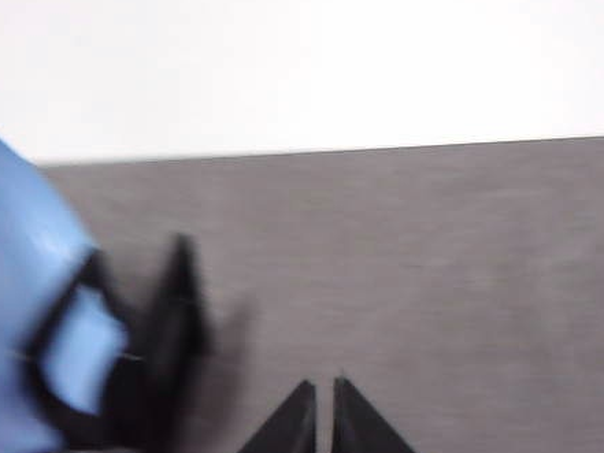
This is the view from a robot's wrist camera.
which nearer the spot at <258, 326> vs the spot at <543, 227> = the spot at <258, 326>
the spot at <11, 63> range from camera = 28.0 inches
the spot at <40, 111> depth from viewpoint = 28.8 inches
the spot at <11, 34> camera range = 27.5 inches
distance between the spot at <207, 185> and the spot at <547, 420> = 16.9 inches
